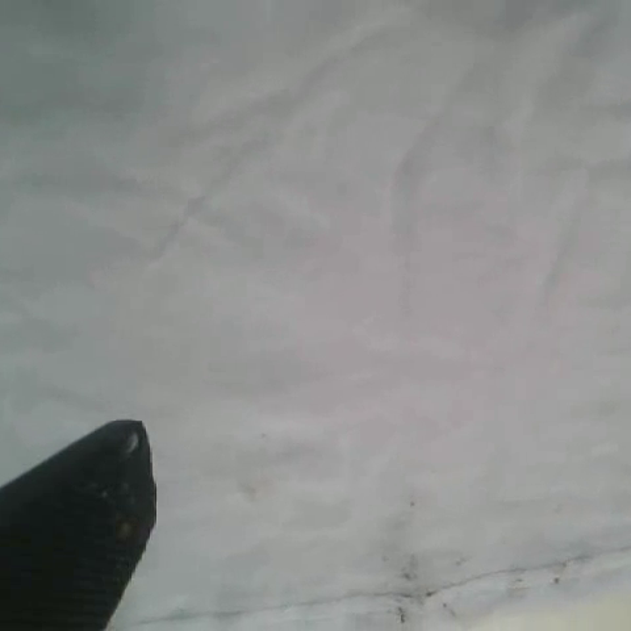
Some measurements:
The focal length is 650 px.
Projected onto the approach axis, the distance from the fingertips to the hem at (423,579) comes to 63 mm.
